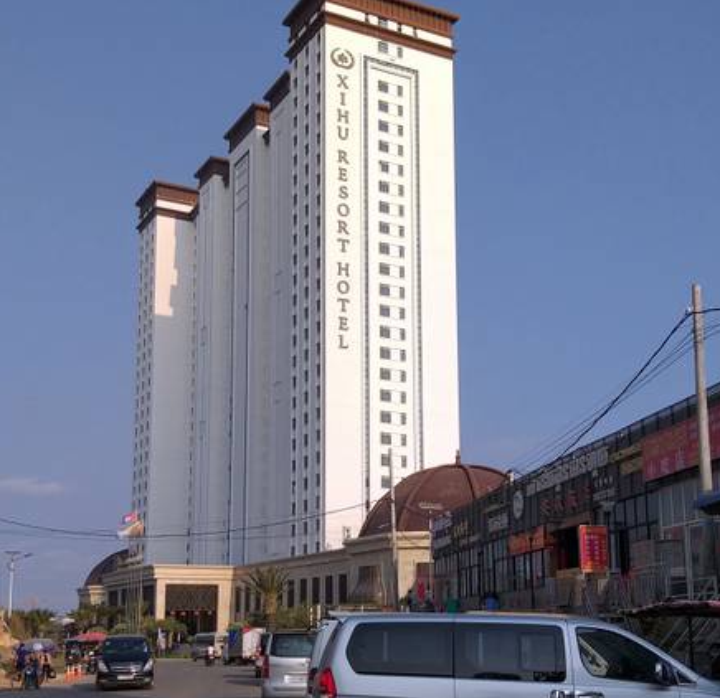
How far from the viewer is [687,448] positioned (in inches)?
1134

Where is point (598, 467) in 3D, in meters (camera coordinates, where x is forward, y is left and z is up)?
(35.74, -8.06, -4.02)

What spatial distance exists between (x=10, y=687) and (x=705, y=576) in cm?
2573

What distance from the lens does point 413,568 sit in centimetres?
7634

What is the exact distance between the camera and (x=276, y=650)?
25550 millimetres

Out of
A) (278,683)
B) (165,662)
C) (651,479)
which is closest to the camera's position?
(278,683)

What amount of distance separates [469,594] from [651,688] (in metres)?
42.0

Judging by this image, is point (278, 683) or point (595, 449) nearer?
point (278, 683)

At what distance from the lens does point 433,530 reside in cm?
6098

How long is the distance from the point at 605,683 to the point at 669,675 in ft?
2.29

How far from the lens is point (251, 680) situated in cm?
4228

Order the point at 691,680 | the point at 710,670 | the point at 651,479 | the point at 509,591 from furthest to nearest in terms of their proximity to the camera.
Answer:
the point at 509,591, the point at 651,479, the point at 710,670, the point at 691,680

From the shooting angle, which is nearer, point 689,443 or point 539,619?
point 539,619

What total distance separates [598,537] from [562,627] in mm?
23675

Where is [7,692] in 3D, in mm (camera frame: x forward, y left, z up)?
(36301, 12121, -11813)

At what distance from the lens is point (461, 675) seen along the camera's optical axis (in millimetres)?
10959

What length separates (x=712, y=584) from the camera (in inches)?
1024

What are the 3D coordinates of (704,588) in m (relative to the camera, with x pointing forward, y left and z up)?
(26.46, -8.67, -6.03)

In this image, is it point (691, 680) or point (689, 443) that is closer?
point (691, 680)

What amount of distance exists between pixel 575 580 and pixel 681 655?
1447 cm

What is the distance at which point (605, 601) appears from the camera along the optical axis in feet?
109

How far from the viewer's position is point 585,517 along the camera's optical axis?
36902 millimetres

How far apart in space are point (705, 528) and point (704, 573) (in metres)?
1.17
